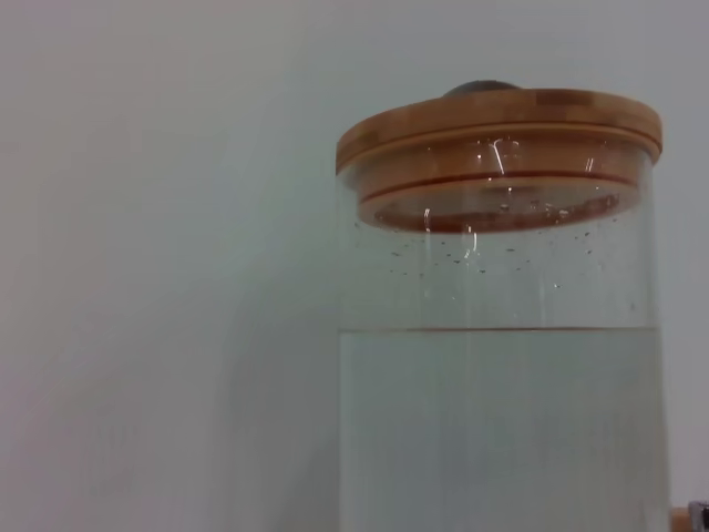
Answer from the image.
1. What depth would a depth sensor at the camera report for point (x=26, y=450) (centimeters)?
About 40.0 centimetres.
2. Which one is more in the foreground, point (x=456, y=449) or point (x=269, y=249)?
That's point (x=456, y=449).
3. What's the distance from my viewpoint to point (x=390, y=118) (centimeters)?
Roughly 27.8 centimetres from the viewpoint.
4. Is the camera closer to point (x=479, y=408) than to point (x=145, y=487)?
Yes.
